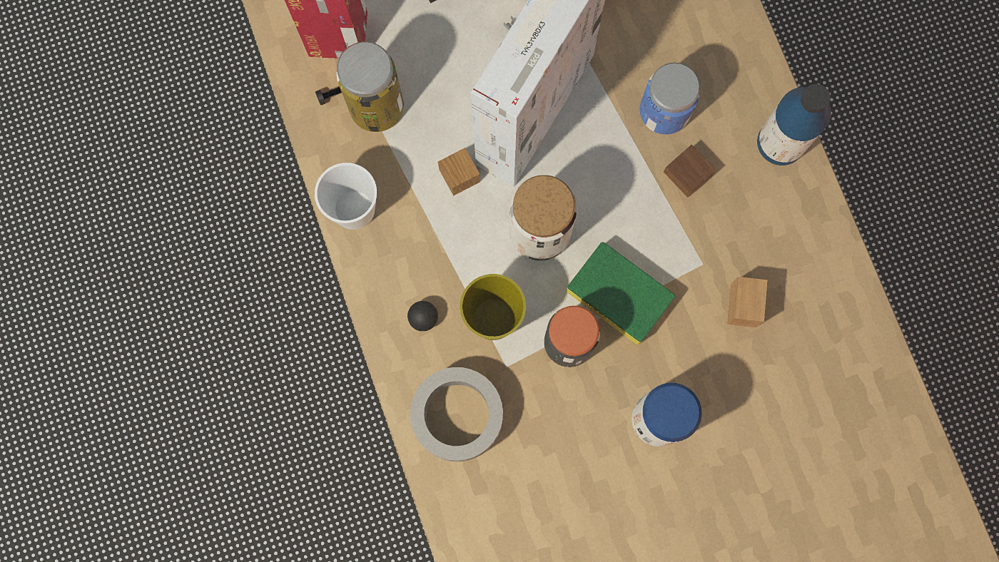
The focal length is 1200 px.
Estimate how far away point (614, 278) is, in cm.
145.1
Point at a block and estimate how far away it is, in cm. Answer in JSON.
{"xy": [459, 171], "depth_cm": 146.9}
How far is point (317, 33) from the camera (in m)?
1.453
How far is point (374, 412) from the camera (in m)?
2.393
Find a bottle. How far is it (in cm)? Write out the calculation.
Pixel: (795, 124)
Edges: (776, 107), (814, 139)
Size in pixels = √((814 - 776)² + (139 - 107)²) = 50 px
Actual size ≈ 5.8 cm
Distance = focal length · actual size / size in pixels = 1200 · 5.8 / 50 = 139.2 cm
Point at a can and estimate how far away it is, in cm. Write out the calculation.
Pixel: (666, 415)
Edges: (654, 388), (678, 441)
Size in pixels = √((678 - 654)² + (441 - 388)²) = 58 px
Actual size ≈ 6.4 cm
Distance = focal length · actual size / size in pixels = 1200 · 6.4 / 58 = 132.4 cm
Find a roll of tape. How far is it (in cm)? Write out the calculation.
Pixel: (443, 382)
Edges: (456, 367), (456, 461)
Size in pixels = 461 - 367 = 94 px
Actual size ≈ 10.9 cm
Distance = focal length · actual size / size in pixels = 1200 · 10.9 / 94 = 139.1 cm
